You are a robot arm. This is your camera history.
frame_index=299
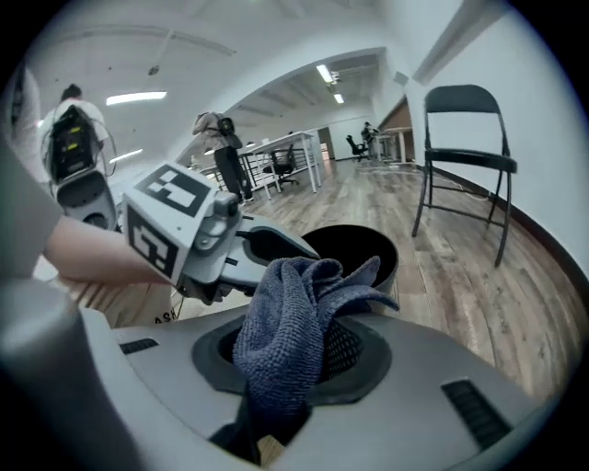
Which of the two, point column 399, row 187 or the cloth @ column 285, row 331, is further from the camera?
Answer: Point column 399, row 187 is more distant.
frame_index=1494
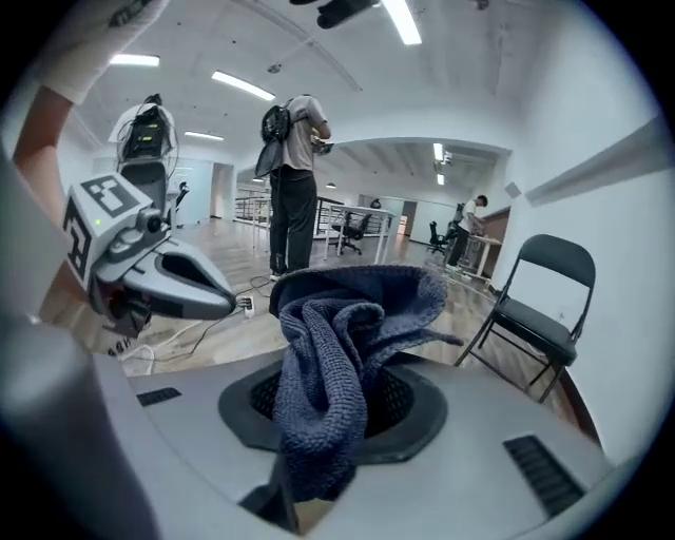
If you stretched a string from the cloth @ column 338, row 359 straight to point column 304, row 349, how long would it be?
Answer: Estimated: 1.9 centimeters.
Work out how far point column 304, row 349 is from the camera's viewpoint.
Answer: About 7.7 centimeters.
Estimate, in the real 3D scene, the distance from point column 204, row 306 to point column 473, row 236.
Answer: About 380.2 centimeters, straight-line.
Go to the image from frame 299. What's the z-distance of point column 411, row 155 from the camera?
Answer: Estimated at 245.0 centimeters.
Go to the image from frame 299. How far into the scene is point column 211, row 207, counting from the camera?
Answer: The depth is 11.2 centimeters.
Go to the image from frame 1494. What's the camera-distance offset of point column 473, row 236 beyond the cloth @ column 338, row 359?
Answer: The gap is 250.3 centimeters.
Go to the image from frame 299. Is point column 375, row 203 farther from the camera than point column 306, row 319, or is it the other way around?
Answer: Probably point column 375, row 203.
